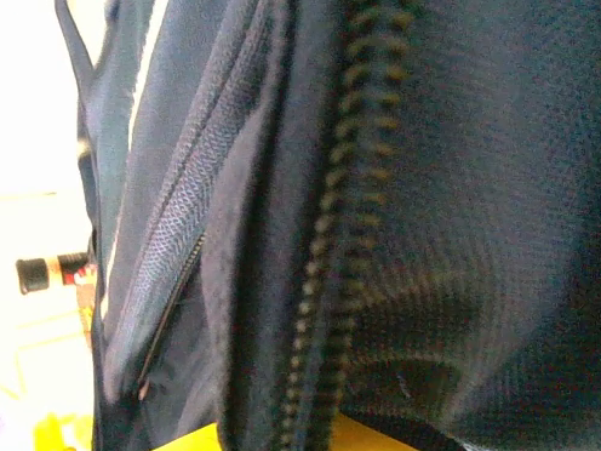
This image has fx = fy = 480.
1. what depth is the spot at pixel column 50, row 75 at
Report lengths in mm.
585 millimeters
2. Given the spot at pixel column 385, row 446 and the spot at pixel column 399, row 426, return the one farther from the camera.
The spot at pixel column 399, row 426
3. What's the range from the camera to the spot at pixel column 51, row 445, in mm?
539 millimeters
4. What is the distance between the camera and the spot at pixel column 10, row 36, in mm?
509 millimeters
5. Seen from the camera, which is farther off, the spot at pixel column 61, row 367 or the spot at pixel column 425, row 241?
The spot at pixel column 61, row 367
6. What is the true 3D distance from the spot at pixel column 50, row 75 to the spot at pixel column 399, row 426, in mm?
632 millimeters
